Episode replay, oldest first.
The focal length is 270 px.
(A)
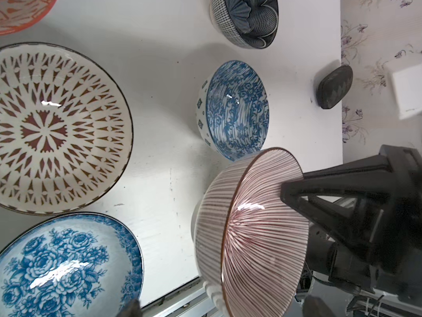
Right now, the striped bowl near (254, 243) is 5.0 inches from the gripper tips.
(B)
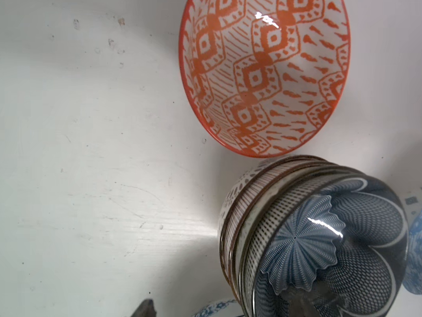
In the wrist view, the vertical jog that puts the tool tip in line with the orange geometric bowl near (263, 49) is 2.6 inches up.
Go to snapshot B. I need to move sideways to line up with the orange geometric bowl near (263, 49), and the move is 1.1 inches to the right.
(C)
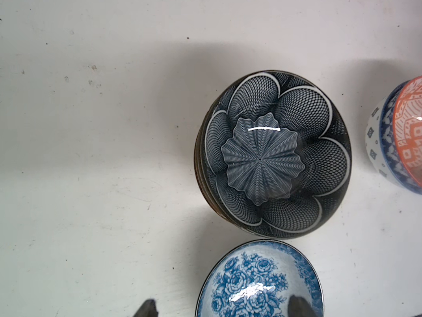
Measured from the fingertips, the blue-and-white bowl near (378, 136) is 9.9 inches away.
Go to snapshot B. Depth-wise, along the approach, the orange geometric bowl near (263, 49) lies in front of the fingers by 6.2 inches.
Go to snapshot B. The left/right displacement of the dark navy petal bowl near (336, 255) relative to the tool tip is 3.3 inches to the right.
